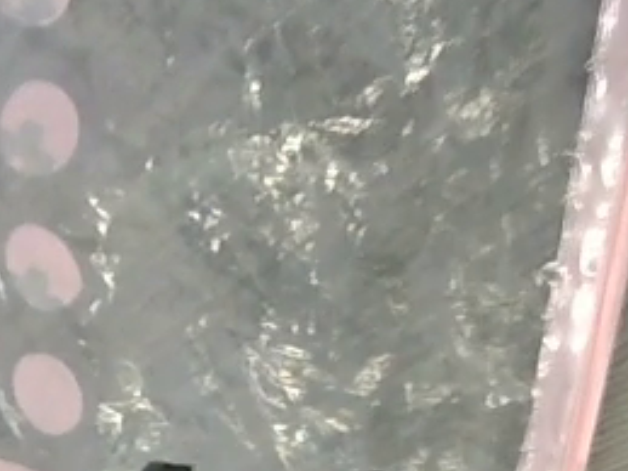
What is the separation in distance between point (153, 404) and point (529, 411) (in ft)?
0.384

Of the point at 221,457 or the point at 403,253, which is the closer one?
the point at 403,253

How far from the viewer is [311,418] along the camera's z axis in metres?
0.266

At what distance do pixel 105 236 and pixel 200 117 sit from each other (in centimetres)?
5.0

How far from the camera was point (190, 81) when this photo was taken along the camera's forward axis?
0.844 ft

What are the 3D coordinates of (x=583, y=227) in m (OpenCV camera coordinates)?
(0.061, -0.002, 0.220)

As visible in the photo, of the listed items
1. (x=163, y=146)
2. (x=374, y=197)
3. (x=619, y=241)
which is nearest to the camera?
(x=619, y=241)

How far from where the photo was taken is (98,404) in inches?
11.82

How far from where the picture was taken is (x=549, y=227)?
0.735 feet

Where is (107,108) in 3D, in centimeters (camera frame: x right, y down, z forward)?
(-5.7, -3.5, 27.1)

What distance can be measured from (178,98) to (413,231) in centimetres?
7.3

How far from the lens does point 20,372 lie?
0.312 metres

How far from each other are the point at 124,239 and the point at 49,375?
0.199ft

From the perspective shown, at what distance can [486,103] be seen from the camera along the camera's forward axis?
0.736 feet

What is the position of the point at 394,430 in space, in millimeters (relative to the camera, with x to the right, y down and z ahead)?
(22, 53, 255)

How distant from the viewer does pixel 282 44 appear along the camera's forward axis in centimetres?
24.3

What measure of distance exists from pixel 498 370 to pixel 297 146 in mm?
76

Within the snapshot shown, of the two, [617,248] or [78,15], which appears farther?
[78,15]

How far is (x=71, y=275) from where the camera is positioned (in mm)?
291

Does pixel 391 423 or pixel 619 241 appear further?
pixel 391 423

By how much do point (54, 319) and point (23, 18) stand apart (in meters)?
0.090

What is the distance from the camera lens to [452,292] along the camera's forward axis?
0.782 feet

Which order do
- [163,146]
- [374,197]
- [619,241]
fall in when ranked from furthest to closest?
[163,146]
[374,197]
[619,241]
